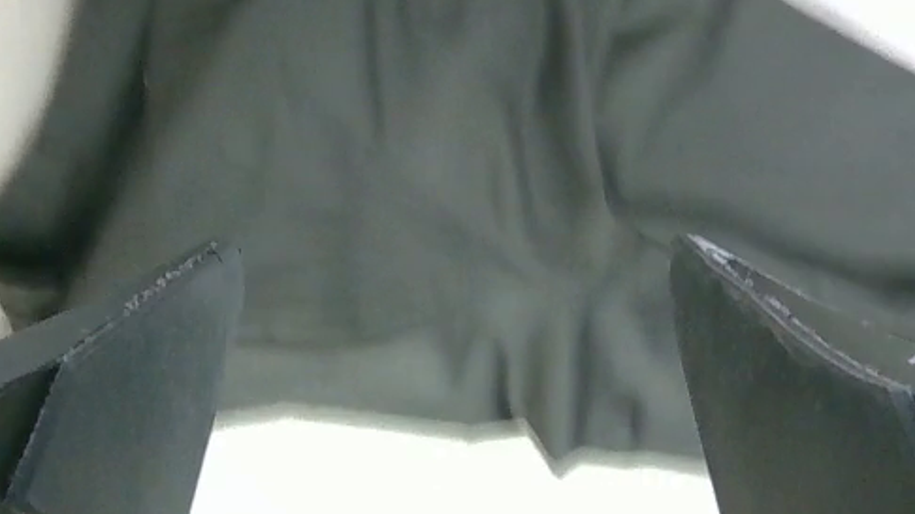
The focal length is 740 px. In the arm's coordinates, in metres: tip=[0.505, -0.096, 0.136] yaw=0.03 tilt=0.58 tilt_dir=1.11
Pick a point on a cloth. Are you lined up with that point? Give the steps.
Cloth: at (396, 49)
Where the gripper would land: (358, 102)
Offset right in the picture ~ 0.014 m
Offset up in the picture ~ 0.018 m
Picture right, in the arm's axes = (cos(yaw), sin(yaw)) = (cos(0.03), sin(0.03)) = (1.000, 0.030)
Picture up, in the arm's axes = (-sin(yaw), cos(yaw)) = (-0.030, 1.000)
Move = offset right * picture right + offset up * picture up = 0.014 * (1.000, 0.030) + 0.018 * (-0.030, 1.000) = (0.013, 0.018) m
Target = tip + move = (0.505, -0.096) + (0.013, 0.018) = (0.518, -0.078) m
Length of the move = sqrt(0.013**2 + 0.018**2) = 0.022 m
Lined up (within 0.02 m)? 0.022 >= 0.02, so no
